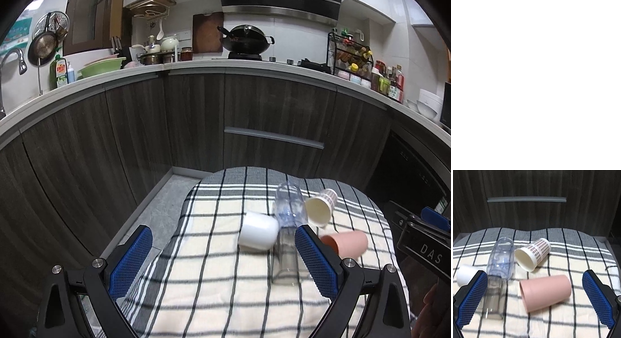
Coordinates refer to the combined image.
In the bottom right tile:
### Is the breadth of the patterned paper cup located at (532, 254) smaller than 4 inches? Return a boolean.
True

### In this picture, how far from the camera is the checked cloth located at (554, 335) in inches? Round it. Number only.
9

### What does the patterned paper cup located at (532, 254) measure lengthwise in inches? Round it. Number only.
4

